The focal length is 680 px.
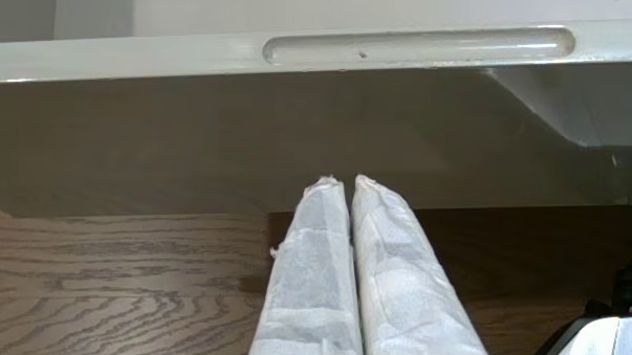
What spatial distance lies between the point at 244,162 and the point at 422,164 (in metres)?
0.098

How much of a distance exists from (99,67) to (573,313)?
70.7 centimetres

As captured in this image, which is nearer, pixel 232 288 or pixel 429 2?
pixel 429 2

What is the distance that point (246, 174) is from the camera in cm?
38.8

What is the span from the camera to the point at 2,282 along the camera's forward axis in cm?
84.1

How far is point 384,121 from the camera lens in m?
0.326

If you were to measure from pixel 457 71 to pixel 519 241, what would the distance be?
24.16 inches

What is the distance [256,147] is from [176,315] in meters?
0.537

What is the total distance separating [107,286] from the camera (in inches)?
33.09

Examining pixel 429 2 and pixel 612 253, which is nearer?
pixel 429 2

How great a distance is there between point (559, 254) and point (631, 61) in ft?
2.001

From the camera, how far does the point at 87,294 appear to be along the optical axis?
0.837 meters

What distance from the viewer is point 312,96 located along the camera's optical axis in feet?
0.976

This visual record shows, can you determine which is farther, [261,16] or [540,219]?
[540,219]

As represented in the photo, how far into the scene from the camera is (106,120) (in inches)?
12.41

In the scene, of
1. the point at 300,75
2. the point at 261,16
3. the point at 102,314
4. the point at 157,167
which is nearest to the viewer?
the point at 300,75

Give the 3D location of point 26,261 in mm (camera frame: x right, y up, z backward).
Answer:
(-372, -108, -849)

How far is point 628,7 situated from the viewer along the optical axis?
512mm

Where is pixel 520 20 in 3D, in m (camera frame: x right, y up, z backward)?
(0.146, 0.112, -0.510)

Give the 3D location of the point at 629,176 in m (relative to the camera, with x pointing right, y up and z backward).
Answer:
(0.182, 0.000, -0.405)

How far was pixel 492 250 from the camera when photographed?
0.848 meters

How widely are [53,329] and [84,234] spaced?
12.6 cm

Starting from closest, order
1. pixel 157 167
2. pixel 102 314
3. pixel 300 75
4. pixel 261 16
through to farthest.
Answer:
pixel 300 75 → pixel 157 167 → pixel 261 16 → pixel 102 314
